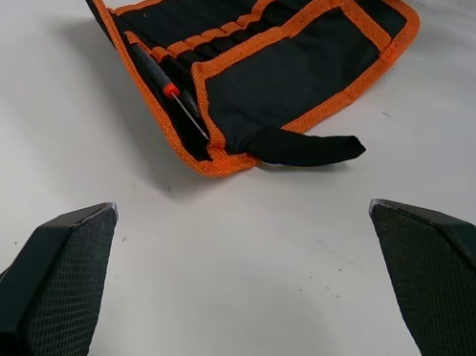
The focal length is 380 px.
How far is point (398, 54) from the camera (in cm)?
23.3
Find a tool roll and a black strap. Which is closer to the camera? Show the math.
Tool roll: pixel (266, 48), depth ~ 23.5 cm
Black strap: pixel (276, 146), depth ~ 19.1 cm
Depths: 19.1 < 23.5
Answer: black strap
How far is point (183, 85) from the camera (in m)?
0.210
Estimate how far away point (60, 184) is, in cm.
19.1
